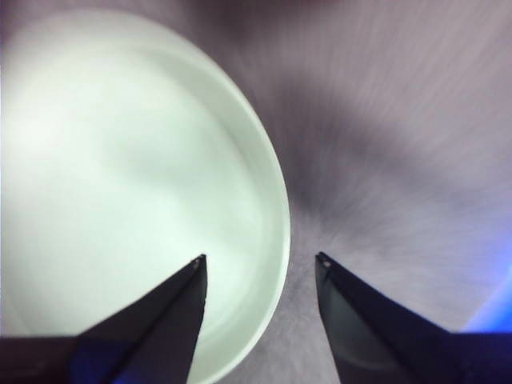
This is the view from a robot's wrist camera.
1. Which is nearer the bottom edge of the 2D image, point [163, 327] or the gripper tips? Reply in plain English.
Point [163, 327] is nearer the bottom of the 2D image than the gripper tips.
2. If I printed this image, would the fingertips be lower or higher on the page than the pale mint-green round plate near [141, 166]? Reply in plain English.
In the image, the fingertips appear lower than the pale mint-green round plate near [141, 166].
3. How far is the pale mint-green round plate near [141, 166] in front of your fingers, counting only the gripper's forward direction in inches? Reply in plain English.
3.3 inches from the fingertips.
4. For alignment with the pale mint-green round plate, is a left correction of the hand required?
Yes
